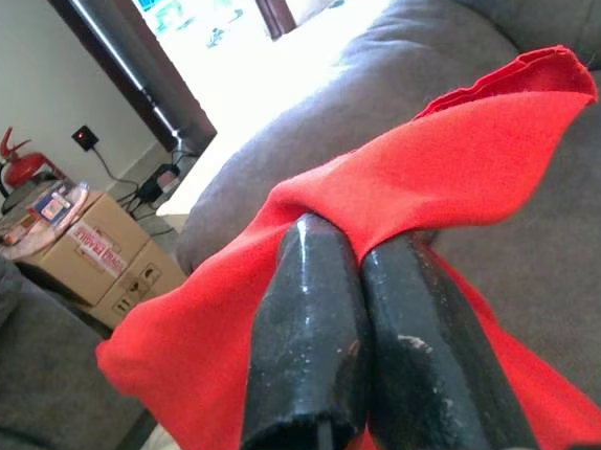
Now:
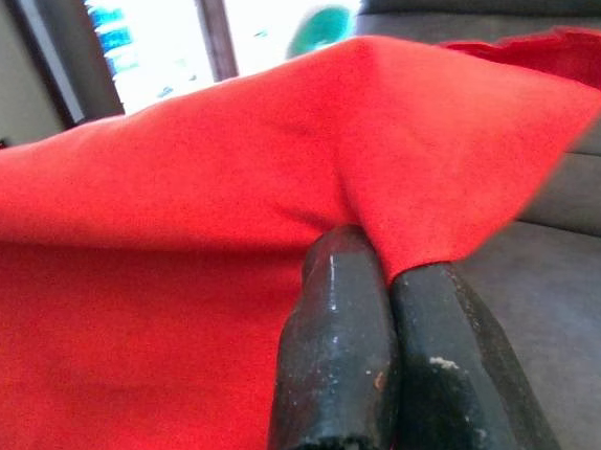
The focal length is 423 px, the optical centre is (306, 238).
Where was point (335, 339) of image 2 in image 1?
moved
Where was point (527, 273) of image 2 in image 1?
out of view
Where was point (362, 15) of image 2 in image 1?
out of view
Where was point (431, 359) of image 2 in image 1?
on the gripper
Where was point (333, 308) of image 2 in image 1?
moved
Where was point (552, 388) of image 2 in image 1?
out of view
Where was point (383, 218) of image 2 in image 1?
moved
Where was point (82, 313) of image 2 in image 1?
out of view
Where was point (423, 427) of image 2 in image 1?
on the gripper
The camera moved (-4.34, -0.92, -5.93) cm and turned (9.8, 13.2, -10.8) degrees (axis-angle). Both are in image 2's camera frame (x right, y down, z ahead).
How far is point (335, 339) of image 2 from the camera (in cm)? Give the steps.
Same point in image 1: it moved, so can't triangulate
Estimated depth ≈ 5.7 cm
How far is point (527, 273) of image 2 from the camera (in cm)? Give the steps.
Same point in image 1: out of view, so can't triangulate
Estimated depth ≈ 56.0 cm
